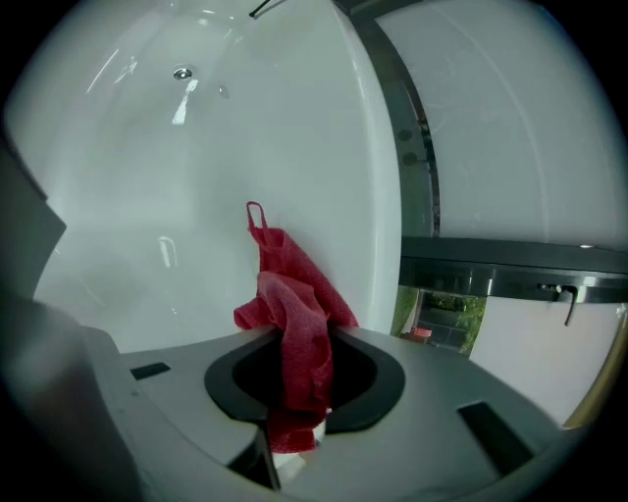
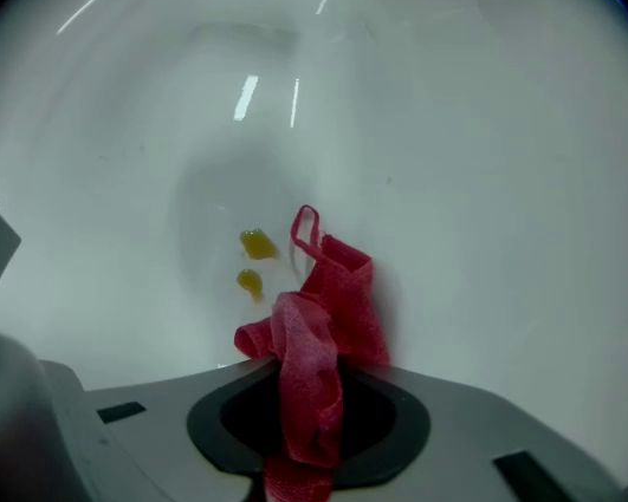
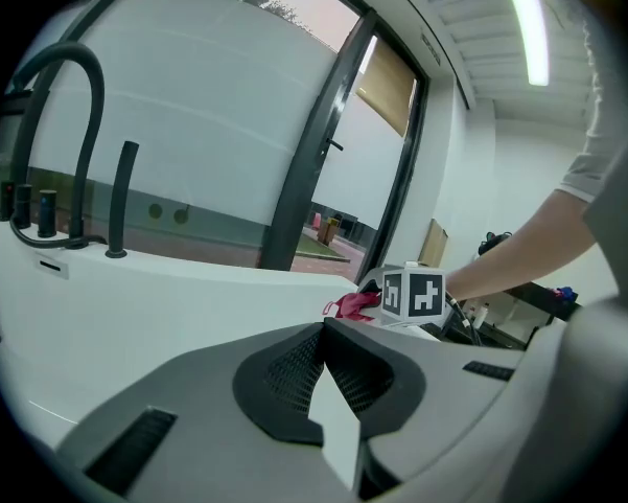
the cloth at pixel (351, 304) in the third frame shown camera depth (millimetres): 301
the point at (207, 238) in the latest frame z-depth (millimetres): 663
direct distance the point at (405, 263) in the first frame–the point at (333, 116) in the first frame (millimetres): 538
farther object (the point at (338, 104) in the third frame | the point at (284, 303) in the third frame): point at (338, 104) in the third frame
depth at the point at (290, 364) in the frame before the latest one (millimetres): 79
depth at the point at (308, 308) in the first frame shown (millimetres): 92
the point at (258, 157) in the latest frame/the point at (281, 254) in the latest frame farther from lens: point at (281, 254) in the latest frame
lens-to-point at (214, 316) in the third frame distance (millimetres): 256
